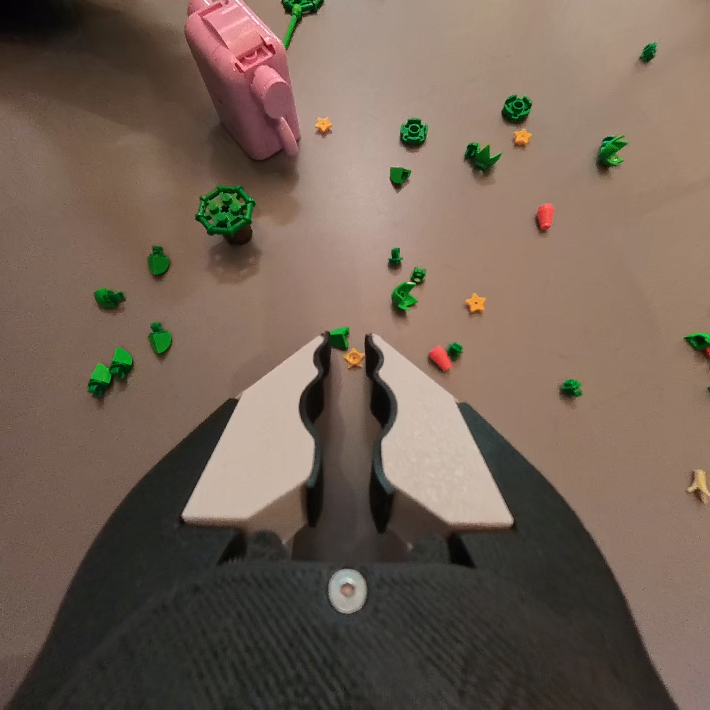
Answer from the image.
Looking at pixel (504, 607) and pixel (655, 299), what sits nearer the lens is pixel (504, 607).
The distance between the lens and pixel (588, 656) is 0.043 m.
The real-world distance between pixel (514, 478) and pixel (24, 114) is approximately 0.334 m.
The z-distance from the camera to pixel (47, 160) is 0.198 m.
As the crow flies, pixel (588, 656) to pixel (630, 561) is 0.132 m.
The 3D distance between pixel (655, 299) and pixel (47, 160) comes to 0.351 m.
